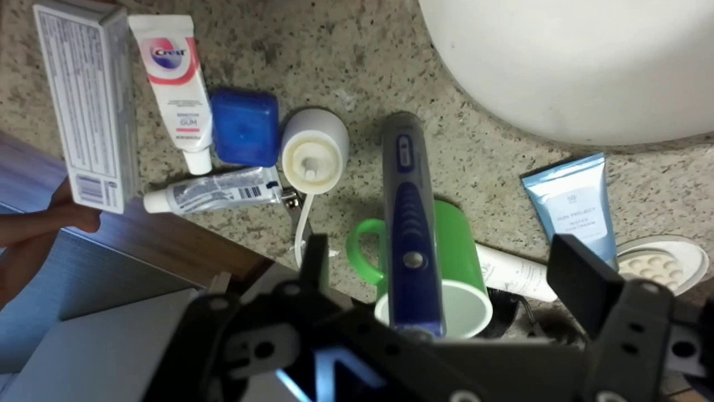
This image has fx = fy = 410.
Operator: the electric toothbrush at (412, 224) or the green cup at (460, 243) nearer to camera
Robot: The electric toothbrush, I think.
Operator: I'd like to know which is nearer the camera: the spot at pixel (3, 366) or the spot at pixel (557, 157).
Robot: The spot at pixel (557, 157) is in front.
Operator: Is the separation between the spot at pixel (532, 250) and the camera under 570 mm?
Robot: yes
